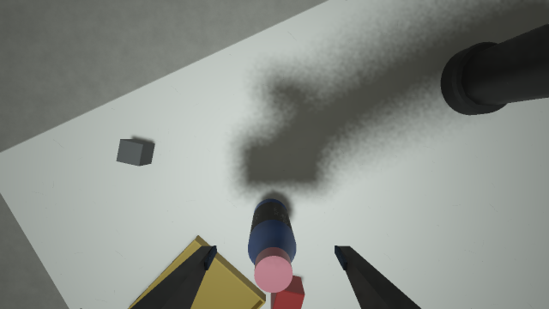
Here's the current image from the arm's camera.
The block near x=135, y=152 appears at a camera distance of 25 cm.
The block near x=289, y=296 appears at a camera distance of 26 cm.
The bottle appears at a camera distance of 18 cm.
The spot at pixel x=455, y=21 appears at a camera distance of 27 cm.
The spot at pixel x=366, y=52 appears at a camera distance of 27 cm.
